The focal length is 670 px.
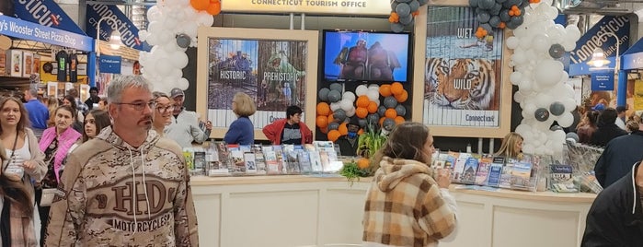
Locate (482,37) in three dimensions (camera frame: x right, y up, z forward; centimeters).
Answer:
(172, 92, 718)

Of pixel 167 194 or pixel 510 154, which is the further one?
pixel 510 154

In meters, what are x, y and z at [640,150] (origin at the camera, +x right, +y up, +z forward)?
(2.29, -0.19, 4.81)

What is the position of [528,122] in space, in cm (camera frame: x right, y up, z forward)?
(226, 2, 730)

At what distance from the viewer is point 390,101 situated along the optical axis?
7.51 metres

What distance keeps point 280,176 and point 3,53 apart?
26.0ft

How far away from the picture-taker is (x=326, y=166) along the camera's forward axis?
5.93 meters

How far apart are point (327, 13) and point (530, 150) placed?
2655 mm

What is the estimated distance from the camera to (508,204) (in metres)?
4.93

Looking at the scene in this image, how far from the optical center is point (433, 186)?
118 inches

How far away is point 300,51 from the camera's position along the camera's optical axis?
7.42m

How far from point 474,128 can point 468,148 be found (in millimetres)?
230

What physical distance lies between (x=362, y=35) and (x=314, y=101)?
2.99 ft

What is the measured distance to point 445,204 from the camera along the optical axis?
119 inches

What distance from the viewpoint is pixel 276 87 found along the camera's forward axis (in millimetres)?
7516

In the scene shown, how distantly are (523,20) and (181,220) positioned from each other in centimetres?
549

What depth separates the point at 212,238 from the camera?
5387mm

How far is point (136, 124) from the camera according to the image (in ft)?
7.68

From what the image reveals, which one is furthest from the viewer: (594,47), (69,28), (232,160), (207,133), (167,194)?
(594,47)

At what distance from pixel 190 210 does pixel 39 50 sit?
12.9 m

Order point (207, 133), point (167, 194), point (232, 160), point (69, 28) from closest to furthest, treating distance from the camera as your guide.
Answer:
point (167, 194) < point (232, 160) < point (207, 133) < point (69, 28)

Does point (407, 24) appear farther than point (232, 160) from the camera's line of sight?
Yes

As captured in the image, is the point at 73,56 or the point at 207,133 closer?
the point at 207,133
